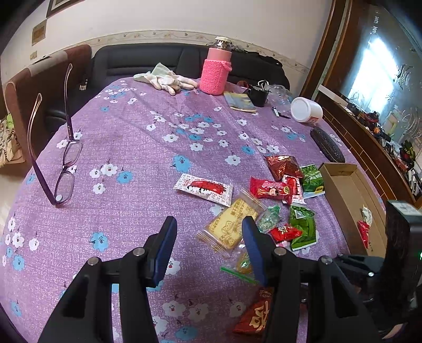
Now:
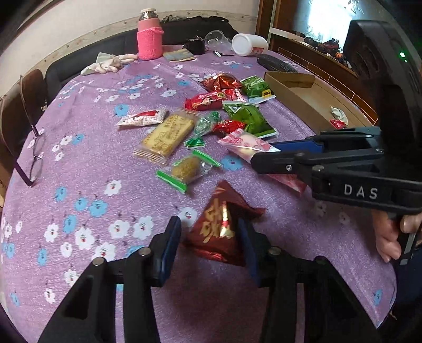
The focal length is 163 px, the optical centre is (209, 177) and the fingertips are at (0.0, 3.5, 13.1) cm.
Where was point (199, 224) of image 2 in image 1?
[247, 317]
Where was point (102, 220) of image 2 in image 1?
[155, 296]
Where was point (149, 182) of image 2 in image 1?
[209, 272]
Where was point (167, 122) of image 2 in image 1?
[234, 207]
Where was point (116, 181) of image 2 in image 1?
[173, 261]
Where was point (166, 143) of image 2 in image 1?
[233, 237]
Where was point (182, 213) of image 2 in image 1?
[234, 305]
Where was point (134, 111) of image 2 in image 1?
[197, 173]
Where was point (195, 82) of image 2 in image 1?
[259, 154]
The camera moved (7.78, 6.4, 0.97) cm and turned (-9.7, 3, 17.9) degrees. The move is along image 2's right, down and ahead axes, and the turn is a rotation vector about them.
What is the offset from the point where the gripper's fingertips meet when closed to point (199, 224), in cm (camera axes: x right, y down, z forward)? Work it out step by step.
Match in image 1: (247, 317)
Lens distortion: too large to triangulate
Estimated depth ≈ 12.0 cm
Right of the camera ≈ -0.8 cm
Down from the camera ≈ 3.6 cm
From the fingertips = (right, down, depth) - fingertips = (-0.8, 3.6, 12.0) - (0.0, 3.5, 13.1) = (-0.8, 0.1, -1.1) cm
Would the fingertips close on that exact spot? yes
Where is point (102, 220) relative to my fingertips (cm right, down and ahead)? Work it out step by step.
Match in image 1: (155, 296)
Lens distortion: too large to triangulate
Estimated depth ≈ 12.6 cm
Right of the camera ≈ -10.3 cm
Down from the camera ≈ 4.1 cm
From the fingertips = (right, down, depth) - fingertips = (-10.3, 4.1, 12.6) - (0.0, 3.5, 13.1) = (-10.3, 0.6, -0.5) cm
Would the fingertips close on that exact spot? no
